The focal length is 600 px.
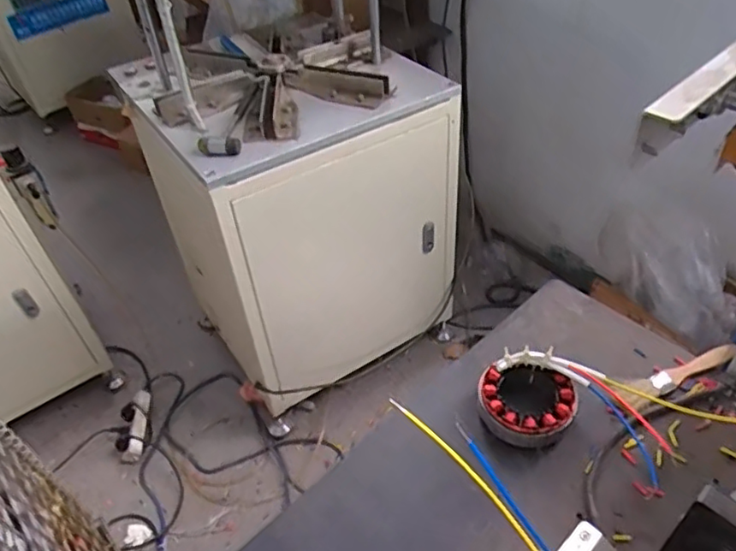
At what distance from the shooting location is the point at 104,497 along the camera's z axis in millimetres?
1395

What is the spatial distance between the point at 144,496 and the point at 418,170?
3.217 feet

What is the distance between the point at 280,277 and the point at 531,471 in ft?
2.714

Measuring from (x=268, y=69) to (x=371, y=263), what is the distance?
0.468 metres

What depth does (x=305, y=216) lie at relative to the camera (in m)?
1.196

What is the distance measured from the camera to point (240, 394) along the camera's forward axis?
1577 millimetres

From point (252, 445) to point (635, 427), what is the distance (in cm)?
109.9

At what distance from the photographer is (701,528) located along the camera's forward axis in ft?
1.282

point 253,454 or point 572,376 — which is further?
point 253,454

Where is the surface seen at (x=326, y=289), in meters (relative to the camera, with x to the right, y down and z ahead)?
(-0.095, 0.032, 1.368)

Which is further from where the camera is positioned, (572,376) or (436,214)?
(436,214)

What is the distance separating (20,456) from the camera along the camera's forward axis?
1.014m

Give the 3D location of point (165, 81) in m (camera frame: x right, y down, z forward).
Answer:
(-0.403, -0.386, 1.195)

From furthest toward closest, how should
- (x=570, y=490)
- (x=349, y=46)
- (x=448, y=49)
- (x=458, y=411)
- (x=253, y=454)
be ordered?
(x=448, y=49), (x=253, y=454), (x=349, y=46), (x=458, y=411), (x=570, y=490)

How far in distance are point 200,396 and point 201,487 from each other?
0.280m

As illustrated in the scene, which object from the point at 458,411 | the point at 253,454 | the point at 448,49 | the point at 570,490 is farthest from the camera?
the point at 448,49

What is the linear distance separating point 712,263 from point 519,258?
639 mm

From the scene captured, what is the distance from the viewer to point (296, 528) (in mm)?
502

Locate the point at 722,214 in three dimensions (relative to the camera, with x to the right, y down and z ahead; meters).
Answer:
(0.689, -0.119, 1.167)

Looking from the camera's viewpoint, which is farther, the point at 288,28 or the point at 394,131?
the point at 288,28

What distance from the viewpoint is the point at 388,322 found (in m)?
1.485

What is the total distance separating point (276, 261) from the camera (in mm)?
1242

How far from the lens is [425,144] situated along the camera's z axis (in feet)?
4.033
